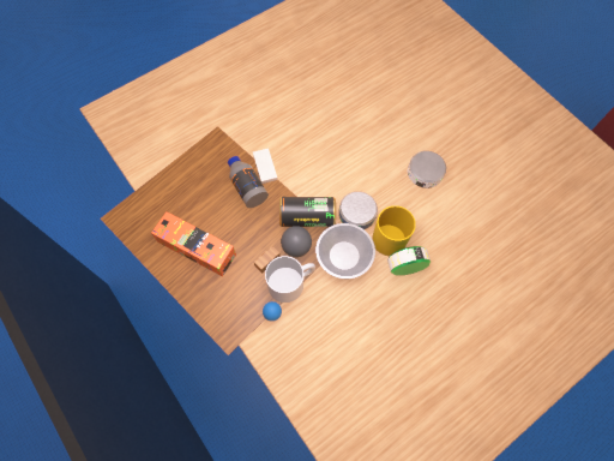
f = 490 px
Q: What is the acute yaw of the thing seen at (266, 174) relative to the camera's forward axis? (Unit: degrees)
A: 18
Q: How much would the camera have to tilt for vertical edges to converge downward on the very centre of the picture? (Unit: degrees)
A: 23
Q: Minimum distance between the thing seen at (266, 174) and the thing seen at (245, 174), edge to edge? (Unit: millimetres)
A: 9
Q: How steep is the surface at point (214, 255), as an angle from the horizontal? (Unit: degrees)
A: 0
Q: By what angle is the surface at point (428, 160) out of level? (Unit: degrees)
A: 0
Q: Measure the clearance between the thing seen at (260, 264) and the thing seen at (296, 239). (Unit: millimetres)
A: 9
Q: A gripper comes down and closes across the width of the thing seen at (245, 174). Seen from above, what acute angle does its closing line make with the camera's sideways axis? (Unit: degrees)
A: 31
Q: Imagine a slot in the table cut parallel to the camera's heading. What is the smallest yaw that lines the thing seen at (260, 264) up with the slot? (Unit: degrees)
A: 44
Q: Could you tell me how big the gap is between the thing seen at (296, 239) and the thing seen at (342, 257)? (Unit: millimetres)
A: 11
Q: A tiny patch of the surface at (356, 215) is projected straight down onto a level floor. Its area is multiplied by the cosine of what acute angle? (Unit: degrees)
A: 1
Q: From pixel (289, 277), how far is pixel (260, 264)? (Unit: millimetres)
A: 67
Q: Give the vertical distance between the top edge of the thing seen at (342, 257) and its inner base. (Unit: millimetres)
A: 32
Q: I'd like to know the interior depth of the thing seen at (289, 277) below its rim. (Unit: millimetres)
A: 66
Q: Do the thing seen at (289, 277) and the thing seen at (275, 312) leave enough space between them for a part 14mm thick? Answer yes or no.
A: No
